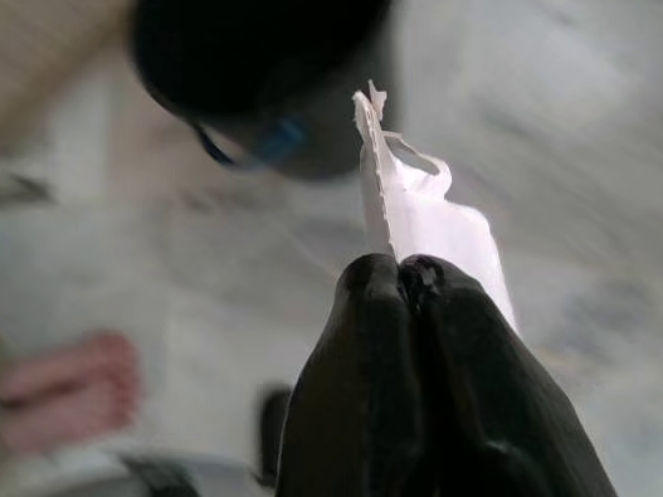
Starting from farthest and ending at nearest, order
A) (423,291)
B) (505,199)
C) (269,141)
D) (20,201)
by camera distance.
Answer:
(20,201)
(505,199)
(269,141)
(423,291)

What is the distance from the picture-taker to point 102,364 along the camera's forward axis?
0.773m

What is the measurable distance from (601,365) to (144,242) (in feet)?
2.241

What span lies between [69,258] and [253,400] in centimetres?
40.5

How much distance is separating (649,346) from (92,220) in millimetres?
837

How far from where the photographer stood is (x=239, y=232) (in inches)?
31.22

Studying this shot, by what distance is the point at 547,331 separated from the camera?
648 mm

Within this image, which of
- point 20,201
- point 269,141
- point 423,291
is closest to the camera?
point 423,291

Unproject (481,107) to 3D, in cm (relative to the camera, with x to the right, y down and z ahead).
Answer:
(21.3, -20.0, 72.6)

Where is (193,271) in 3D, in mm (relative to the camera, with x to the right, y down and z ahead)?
(-218, 36, 799)

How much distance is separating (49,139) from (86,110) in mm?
86

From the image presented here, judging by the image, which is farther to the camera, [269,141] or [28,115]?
[28,115]

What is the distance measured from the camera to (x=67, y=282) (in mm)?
841

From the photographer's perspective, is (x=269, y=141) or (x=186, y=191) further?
(x=186, y=191)

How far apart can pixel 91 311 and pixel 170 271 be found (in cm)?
15.2

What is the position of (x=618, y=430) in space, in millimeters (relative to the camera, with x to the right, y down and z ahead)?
(342, 217, 614)

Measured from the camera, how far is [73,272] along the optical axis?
0.841m

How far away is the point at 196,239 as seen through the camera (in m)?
0.807

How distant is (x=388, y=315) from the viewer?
0.068m

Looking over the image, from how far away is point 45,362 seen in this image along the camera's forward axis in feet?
2.515

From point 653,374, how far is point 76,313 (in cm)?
83.4

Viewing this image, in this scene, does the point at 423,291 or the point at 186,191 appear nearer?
the point at 423,291

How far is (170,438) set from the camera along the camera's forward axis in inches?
29.43
